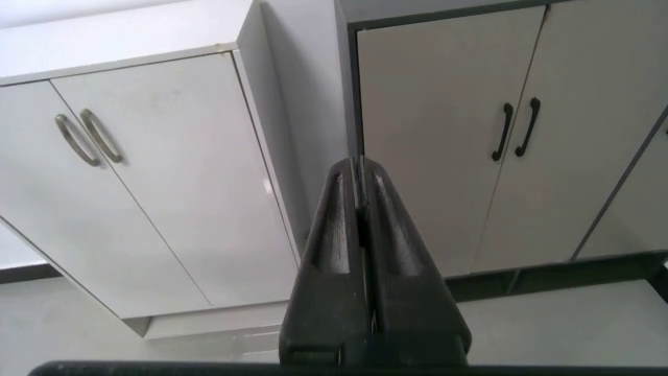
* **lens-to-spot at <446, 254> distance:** 32 inches
